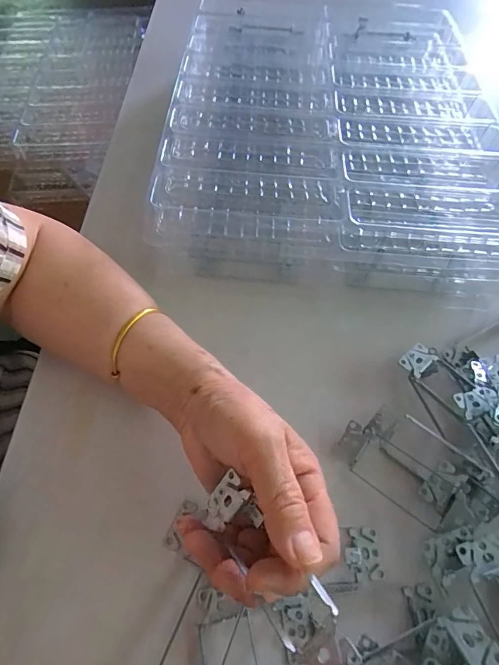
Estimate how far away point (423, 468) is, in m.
0.294
